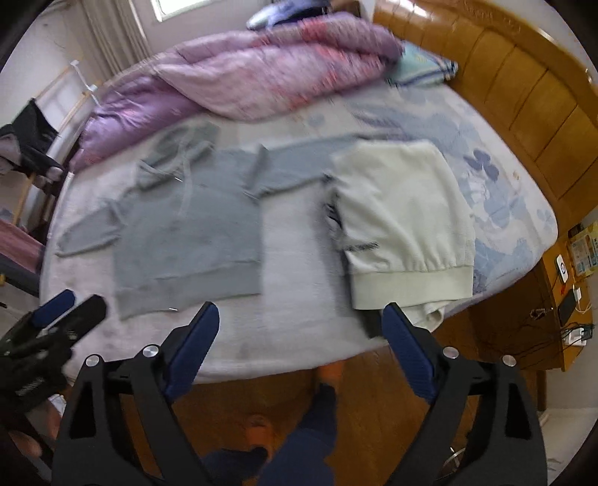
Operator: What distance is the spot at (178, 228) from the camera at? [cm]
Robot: About 60.2 cm from the camera.
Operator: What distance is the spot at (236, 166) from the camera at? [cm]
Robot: About 67.6 cm from the camera.
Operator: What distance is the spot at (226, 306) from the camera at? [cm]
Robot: About 49.9 cm from the camera.
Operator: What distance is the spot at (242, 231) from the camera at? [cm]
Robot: About 57.3 cm from the camera.
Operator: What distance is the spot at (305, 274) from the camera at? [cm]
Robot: About 50.9 cm from the camera.
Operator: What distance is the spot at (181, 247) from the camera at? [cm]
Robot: About 57.6 cm from the camera.
